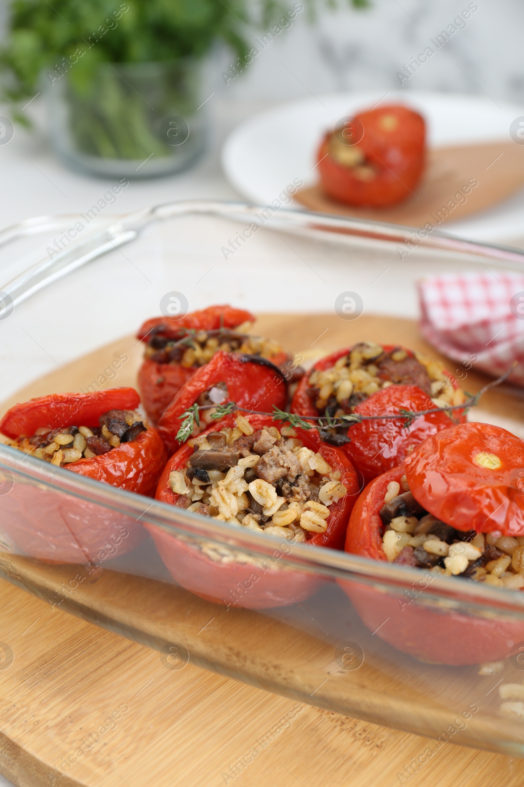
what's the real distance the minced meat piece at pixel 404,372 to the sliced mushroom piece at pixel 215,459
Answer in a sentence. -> The direct distance between the minced meat piece at pixel 404,372 and the sliced mushroom piece at pixel 215,459 works out to 9.2 centimetres.
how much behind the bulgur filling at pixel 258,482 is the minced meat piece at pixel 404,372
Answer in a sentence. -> Behind the bulgur filling at pixel 258,482, at a greater camera distance, sits the minced meat piece at pixel 404,372, by 6.1 centimetres.
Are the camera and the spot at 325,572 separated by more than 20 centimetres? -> yes
